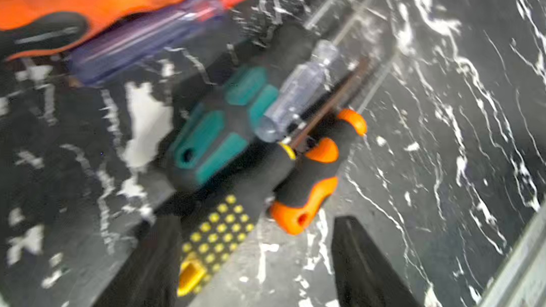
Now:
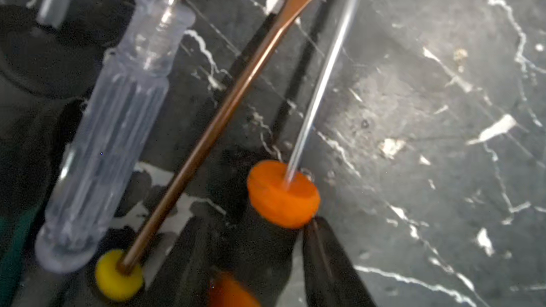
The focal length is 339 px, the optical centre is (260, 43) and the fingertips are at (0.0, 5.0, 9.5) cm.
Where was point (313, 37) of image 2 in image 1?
[364, 82]
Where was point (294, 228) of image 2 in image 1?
[357, 131]
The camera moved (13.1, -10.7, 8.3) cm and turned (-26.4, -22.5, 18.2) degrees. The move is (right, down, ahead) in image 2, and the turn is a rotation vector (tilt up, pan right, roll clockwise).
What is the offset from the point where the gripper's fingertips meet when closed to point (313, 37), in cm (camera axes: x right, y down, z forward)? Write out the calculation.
Same point in image 1: (364, 82)
Lens distortion: small
Corrected for the turn = (364, 82) rotated by (26.4, 22.5, -18.2) degrees = (540, -166)
Disparity in x = 540 - 313 = 227 px
Pixels from centre = 540 - 260 = 280 px
Depth = (focal length * move right - pixels from centre * move ahead) / disparity = (339 * 13.1 - 280 * 8.3) / 227 = (4440.9 - 2324) / 227 = 2116.9 / 227 = 9.3 cm
Right of the camera = (x - centre x) * depth / focal length = (313 - 260) * 9.3 / 339 = 1.5 cm
Down from the camera = (y - centre y) * depth / focal length = (37 - 43) * 9.3 / 339 = -0.2 cm
From the fingertips = (right, down, depth) - fingertips = (1.5, -0.2, 9.3) - (0.0, 5.0, 9.5) = (1.5, -5.2, -0.2) cm
Between the fingers? no
